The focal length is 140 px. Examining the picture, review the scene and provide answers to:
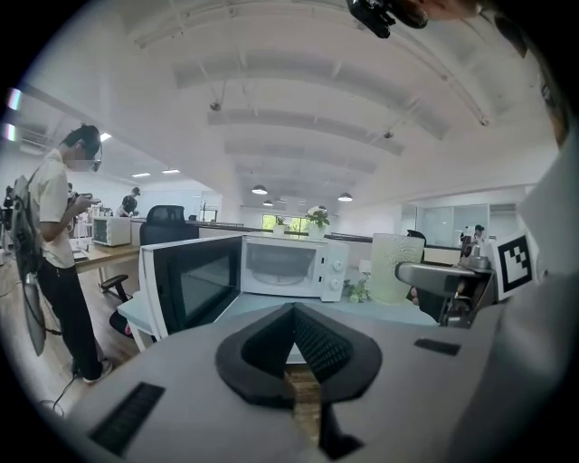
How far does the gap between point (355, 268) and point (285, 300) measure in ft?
2.773

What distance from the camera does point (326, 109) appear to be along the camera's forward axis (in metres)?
2.347

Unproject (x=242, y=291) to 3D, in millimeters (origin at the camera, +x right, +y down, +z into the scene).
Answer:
(-200, 244, 516)

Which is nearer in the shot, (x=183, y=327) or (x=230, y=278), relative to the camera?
(x=183, y=327)

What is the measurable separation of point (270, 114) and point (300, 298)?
3794 mm

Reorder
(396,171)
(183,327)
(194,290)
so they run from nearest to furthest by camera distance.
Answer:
(183,327), (194,290), (396,171)

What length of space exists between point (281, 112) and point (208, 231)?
127.87 inches

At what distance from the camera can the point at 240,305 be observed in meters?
0.439

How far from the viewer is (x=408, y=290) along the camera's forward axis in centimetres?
14.1

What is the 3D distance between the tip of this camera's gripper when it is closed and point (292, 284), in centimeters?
49.9

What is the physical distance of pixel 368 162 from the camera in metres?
3.740

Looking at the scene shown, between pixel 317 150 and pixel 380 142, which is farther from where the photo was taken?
pixel 317 150

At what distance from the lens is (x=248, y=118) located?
276.1 cm

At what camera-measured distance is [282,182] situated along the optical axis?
17.360 feet

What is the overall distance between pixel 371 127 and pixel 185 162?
15.067 feet

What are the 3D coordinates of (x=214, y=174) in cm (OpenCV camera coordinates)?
(-257.9, -198.8, 408.3)

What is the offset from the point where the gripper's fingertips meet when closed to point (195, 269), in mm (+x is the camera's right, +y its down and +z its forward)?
(-227, 31, 162)

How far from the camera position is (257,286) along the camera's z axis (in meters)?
0.539

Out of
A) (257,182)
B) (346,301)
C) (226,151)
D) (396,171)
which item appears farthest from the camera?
(257,182)

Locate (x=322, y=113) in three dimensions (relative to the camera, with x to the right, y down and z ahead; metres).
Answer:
(0.720, -2.708, 2.476)

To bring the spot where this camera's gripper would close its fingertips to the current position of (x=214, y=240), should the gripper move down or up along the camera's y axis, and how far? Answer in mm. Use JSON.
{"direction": "up", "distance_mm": 33}

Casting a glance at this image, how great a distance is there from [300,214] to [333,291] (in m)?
5.775

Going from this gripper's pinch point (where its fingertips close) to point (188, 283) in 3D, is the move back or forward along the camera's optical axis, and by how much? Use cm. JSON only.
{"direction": "forward", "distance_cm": 13.4}

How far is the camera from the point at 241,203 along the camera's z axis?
571.6 centimetres

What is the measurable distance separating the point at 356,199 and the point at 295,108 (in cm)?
388.5

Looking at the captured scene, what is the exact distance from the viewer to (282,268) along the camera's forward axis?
2.456ft

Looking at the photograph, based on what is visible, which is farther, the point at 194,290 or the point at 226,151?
the point at 226,151
